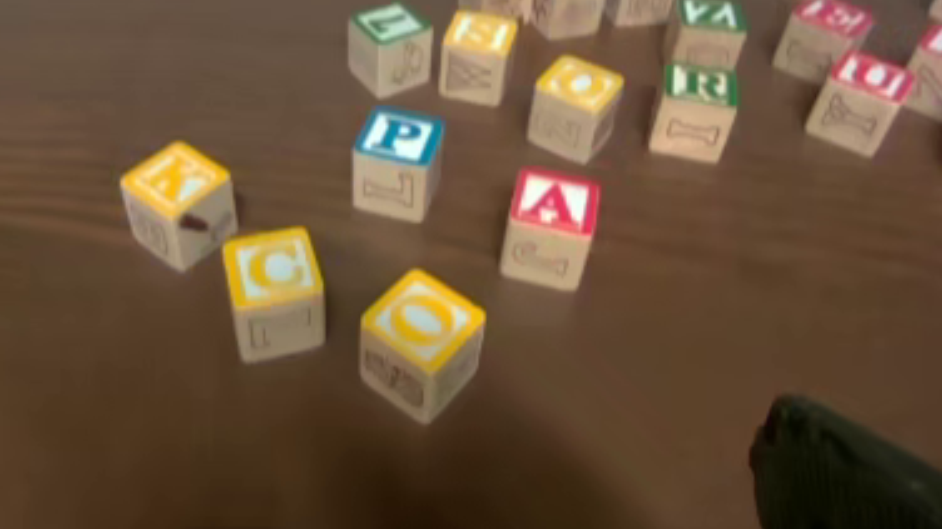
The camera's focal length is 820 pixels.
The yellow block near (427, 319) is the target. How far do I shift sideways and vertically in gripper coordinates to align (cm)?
2.3 cm to the right and 8.5 cm down
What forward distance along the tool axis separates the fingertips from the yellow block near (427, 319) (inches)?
5.3 in
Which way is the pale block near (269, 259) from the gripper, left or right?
left
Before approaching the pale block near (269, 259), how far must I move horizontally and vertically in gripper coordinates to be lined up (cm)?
2.9 cm to the left and 7.8 cm down
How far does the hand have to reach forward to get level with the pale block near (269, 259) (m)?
0.158 m
